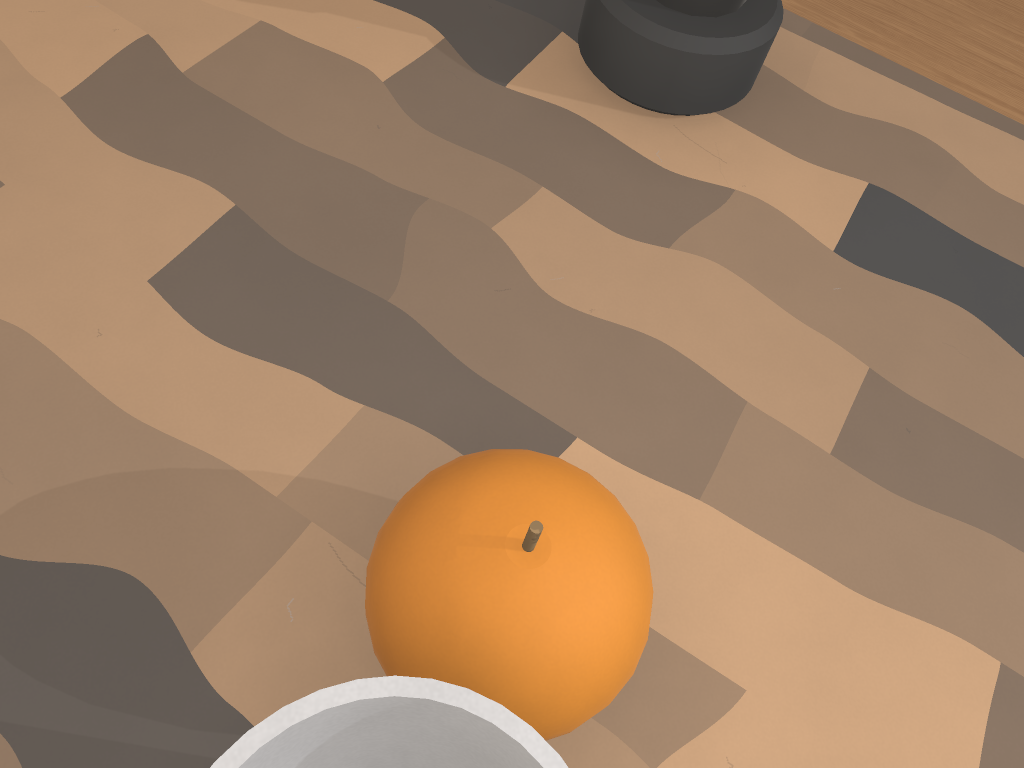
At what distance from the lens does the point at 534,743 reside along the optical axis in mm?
123

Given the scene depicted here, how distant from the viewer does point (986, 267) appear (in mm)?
298

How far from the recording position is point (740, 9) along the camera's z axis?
300 mm

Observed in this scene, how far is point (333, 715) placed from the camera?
12.5 centimetres

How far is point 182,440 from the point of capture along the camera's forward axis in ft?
0.732

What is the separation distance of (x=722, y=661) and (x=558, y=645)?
77 mm

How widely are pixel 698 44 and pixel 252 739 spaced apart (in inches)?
10.38

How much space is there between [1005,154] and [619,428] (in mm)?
219

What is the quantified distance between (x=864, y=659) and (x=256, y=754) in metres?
0.164

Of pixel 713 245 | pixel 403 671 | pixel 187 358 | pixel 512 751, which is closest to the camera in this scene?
pixel 512 751

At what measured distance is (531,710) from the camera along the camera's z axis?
0.157 meters

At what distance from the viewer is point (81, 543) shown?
0.205 metres

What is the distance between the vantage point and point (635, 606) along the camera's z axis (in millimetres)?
165

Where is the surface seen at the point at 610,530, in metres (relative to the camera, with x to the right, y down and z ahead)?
(0.020, 0.030, 0.168)

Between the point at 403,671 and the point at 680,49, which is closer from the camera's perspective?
the point at 403,671

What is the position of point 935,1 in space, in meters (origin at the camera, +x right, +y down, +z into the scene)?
(1.026, -0.926, 1.980)

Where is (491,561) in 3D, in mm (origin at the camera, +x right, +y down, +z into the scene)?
(-4, 34, 157)

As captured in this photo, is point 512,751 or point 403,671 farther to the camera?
point 403,671

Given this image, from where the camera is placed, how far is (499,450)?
18.1 cm

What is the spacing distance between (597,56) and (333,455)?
18.7 cm

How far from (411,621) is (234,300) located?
0.132m

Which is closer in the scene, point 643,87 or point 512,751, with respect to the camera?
point 512,751

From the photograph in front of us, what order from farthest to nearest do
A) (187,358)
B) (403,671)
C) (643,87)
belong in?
1. (643,87)
2. (187,358)
3. (403,671)
